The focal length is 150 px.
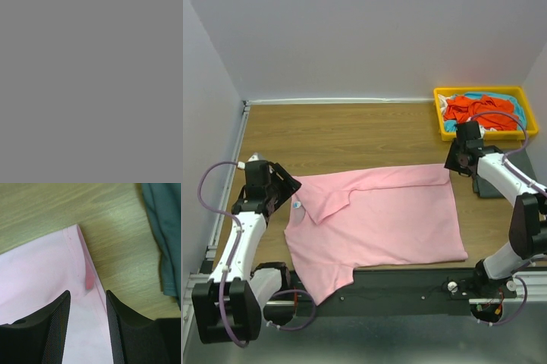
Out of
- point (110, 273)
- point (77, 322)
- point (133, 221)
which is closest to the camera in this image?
point (133, 221)

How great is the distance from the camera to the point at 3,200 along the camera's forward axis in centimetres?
18.4

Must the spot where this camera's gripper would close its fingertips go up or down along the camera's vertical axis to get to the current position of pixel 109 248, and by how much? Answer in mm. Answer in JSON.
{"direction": "up", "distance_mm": 52}

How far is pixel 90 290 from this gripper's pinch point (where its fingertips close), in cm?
5.8

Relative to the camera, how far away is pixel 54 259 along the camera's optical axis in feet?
0.65

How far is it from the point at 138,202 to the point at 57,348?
17.1 cm

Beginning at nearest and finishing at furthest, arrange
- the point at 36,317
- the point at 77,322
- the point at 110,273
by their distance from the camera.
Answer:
the point at 36,317, the point at 110,273, the point at 77,322

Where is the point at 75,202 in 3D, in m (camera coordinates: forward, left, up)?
(0.177, 0.018, 0.085)

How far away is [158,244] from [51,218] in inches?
5.36

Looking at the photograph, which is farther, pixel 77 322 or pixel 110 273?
pixel 77 322

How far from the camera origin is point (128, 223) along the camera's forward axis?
0.18 m

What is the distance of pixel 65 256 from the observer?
0.20m

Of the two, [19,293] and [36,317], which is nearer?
[36,317]

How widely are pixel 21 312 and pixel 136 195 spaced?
225 mm

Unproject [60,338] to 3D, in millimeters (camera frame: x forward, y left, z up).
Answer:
(105, 21, -46)

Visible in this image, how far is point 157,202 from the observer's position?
15.1 cm

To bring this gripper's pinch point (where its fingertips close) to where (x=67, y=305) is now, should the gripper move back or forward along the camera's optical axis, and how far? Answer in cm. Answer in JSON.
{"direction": "back", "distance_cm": 1.9}

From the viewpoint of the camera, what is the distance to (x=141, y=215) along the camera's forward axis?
17.5cm

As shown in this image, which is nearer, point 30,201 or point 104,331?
point 30,201

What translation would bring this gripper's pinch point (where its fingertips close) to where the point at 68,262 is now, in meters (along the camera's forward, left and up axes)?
(0.049, 0.026, 0.035)

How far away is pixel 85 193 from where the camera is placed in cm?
17.4

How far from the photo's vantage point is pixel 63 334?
0.11 metres

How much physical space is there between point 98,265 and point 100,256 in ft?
0.04

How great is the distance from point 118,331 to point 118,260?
128 millimetres

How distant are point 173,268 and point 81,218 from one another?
0.411 ft

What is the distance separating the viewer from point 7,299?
221 millimetres

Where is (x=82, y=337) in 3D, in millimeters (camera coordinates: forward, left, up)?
(230, 13, -100)
